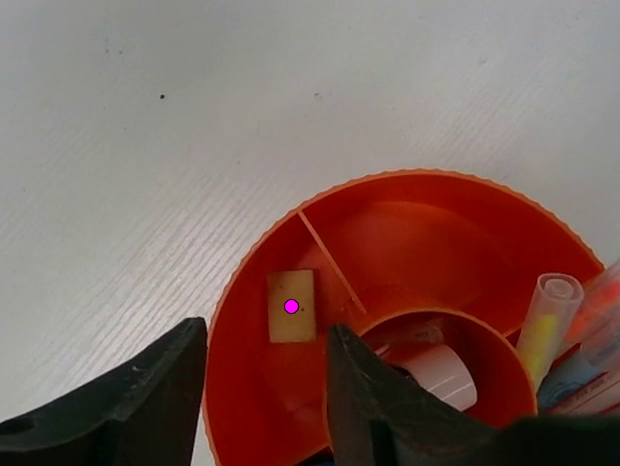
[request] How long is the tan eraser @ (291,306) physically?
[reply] approx. 0.032 meters
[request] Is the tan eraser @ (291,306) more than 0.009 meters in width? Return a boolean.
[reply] true
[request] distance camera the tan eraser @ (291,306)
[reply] approx. 0.236 meters
